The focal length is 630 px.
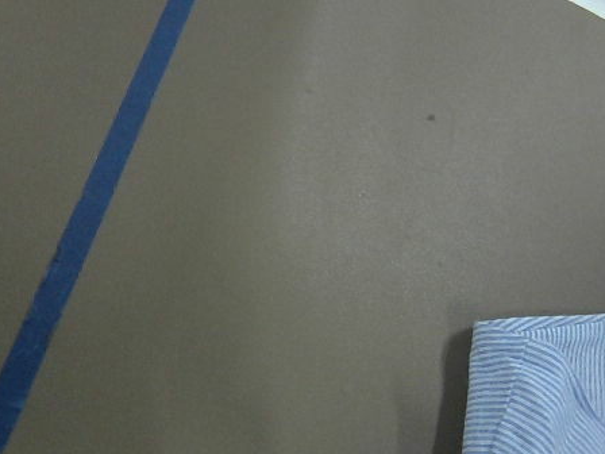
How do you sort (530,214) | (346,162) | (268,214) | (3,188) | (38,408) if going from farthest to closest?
1. (530,214)
2. (346,162)
3. (268,214)
4. (3,188)
5. (38,408)

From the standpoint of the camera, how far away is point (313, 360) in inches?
8.96

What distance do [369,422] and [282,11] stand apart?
18.0 centimetres

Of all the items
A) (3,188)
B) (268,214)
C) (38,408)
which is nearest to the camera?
(38,408)

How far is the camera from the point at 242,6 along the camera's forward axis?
279 mm

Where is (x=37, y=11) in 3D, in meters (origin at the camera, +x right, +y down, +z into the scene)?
(-0.101, -0.082, 0.244)

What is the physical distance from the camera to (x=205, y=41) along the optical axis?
265 millimetres

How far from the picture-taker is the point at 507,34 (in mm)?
331

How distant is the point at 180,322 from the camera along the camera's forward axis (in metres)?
0.216

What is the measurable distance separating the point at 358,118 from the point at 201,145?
7.2 centimetres

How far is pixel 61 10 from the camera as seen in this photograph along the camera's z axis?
9.75 inches

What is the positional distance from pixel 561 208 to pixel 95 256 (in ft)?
0.692

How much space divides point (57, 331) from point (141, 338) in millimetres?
27

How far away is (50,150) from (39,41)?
4.6cm

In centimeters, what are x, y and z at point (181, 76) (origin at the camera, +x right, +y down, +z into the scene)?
(-4.8, -6.0, 25.4)

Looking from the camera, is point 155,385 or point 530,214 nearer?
point 155,385

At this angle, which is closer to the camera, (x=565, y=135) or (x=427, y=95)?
(x=427, y=95)

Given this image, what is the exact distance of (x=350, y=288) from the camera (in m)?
0.244

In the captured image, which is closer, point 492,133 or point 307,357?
point 307,357

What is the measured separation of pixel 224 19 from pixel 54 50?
0.236 feet

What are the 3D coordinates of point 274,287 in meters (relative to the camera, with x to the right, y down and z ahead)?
(-0.010, 0.022, 0.233)

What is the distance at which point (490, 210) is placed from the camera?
283 millimetres

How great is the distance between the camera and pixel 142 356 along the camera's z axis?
0.680 feet
